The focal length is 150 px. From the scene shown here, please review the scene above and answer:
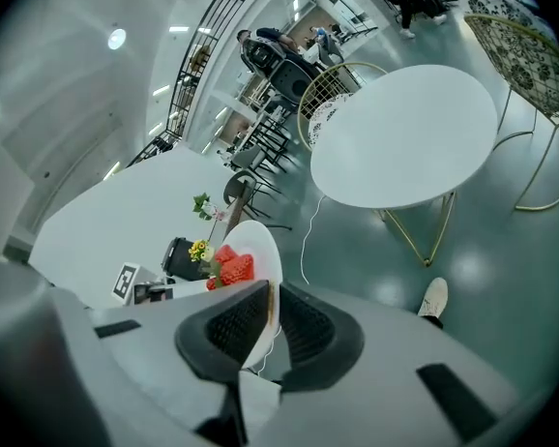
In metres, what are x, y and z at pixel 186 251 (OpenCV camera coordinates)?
(-1.339, 0.414, 1.889)

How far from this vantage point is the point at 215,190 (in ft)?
10.29

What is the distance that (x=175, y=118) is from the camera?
3.95 meters

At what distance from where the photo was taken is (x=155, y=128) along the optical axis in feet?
12.63

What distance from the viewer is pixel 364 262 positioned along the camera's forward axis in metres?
0.81

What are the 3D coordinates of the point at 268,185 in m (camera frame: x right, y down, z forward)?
(-0.183, -0.631, 2.356)

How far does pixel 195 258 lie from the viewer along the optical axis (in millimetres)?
1004

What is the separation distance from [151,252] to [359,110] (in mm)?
2992

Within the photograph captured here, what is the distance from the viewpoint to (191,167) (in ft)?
9.91

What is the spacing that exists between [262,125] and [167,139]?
4597 mm

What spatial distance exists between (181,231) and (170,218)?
339 millimetres

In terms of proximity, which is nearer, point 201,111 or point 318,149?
point 318,149

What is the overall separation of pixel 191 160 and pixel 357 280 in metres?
3.99

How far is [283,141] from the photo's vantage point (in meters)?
2.76

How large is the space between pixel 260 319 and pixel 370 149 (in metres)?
0.36

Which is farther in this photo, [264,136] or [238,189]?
[264,136]

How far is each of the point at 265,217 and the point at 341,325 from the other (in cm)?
206.4

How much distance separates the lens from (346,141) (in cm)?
34.6

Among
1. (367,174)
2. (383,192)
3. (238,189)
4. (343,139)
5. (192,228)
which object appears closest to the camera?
(383,192)

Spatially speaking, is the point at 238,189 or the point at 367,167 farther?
the point at 238,189

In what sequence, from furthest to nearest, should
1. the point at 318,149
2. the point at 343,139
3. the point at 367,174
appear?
the point at 318,149
the point at 343,139
the point at 367,174

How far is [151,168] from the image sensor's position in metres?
2.42

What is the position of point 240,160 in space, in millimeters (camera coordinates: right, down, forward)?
(-594, -958, 2053)
